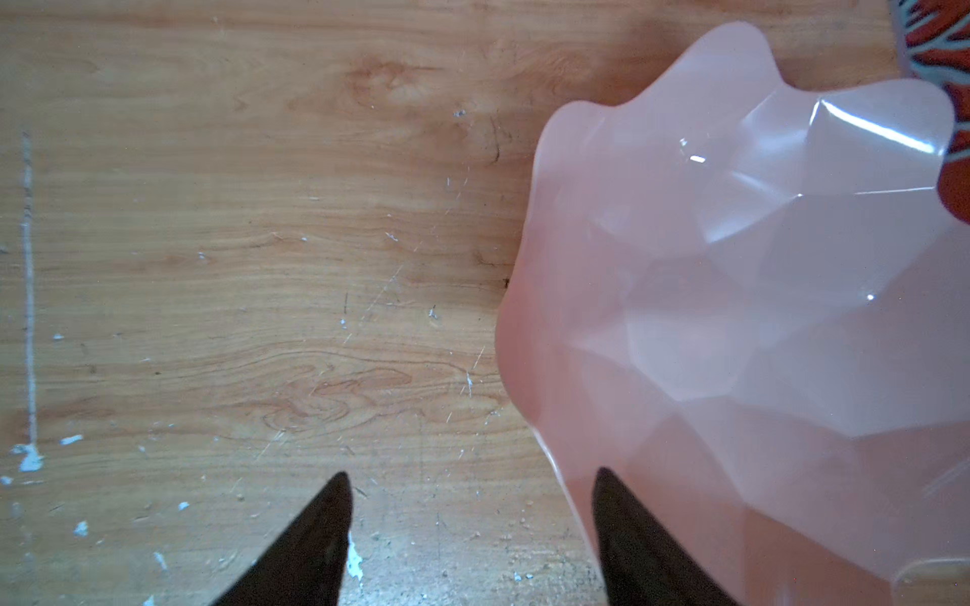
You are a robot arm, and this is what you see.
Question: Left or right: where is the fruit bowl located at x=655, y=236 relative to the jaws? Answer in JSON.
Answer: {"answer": "right"}

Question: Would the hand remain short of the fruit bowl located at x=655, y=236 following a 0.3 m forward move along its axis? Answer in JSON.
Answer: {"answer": false}

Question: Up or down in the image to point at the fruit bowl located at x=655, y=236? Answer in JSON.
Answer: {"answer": "up"}

